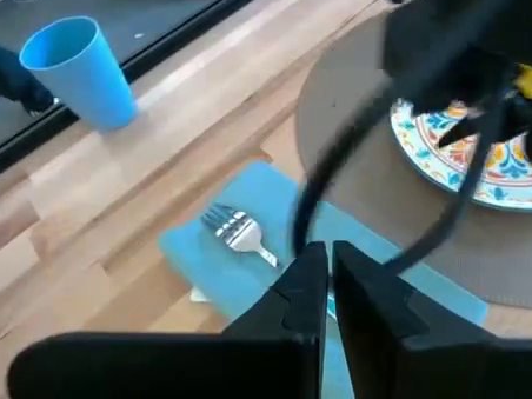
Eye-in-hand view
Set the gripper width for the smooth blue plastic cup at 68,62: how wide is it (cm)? About 6.9 cm.
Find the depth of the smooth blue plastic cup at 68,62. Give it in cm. Roughly 35.4 cm from the viewpoint.
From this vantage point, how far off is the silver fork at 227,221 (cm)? I'd say 32.9 cm.
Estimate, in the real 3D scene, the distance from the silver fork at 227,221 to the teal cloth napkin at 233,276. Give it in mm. The distance is about 48 mm.
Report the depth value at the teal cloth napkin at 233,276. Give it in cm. The depth is 30.7 cm.
